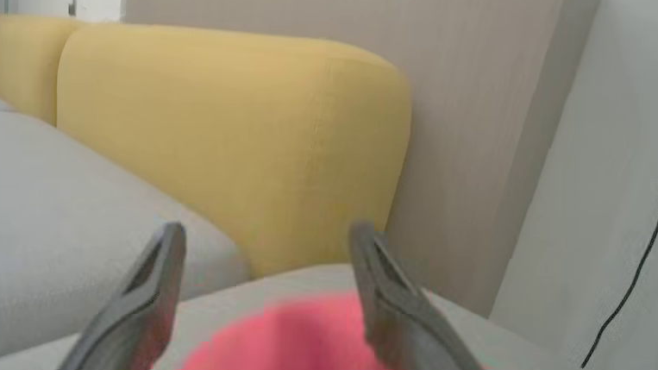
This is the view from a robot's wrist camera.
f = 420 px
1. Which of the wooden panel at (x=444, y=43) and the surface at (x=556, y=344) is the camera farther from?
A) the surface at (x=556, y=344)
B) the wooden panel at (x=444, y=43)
A
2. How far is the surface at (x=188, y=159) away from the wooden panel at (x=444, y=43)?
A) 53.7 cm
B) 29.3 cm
A
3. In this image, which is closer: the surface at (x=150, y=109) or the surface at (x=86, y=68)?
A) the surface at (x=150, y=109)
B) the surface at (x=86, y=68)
A
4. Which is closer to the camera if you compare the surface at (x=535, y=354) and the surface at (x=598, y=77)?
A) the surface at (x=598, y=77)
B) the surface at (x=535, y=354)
B
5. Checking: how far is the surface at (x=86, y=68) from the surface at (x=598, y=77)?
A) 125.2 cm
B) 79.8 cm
A
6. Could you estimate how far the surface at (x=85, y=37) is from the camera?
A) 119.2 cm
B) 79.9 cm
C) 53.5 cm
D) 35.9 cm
A
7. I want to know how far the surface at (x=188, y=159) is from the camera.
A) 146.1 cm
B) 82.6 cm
B
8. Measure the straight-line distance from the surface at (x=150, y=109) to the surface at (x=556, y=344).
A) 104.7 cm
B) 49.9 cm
A
